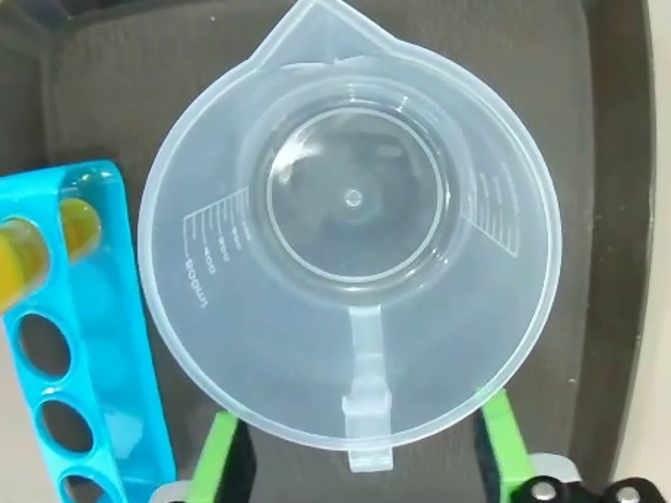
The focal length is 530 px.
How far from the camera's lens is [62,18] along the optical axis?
8.14 inches

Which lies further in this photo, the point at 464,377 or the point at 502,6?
the point at 502,6

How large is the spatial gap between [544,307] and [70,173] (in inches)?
6.77

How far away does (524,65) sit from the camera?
208 millimetres

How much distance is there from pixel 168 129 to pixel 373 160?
0.090 meters

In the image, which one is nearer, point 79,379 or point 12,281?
point 12,281

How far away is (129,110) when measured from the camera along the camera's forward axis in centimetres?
22.0

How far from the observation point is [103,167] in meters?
0.209

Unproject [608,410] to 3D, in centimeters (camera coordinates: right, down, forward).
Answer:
(13.2, 7.4, 22.4)

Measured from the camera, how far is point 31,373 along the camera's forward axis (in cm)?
18.9

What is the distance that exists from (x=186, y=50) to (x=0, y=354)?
0.653 feet

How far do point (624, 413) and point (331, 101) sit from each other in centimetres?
19.1

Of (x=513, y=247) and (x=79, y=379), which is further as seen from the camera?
(x=79, y=379)

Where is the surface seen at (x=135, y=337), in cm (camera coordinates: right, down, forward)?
(-9.2, 3.9, 23.0)

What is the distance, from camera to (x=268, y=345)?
15.1cm

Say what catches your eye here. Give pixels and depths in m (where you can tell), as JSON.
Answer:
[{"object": "dark plastic tray", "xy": [78, 81], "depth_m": 0.218}, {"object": "small blue four-hole rack", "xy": [98, 358], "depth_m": 0.198}, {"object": "clear plastic handled measuring beaker", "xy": [351, 220]}]

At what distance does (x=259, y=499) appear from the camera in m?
0.267

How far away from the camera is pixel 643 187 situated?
0.632 feet
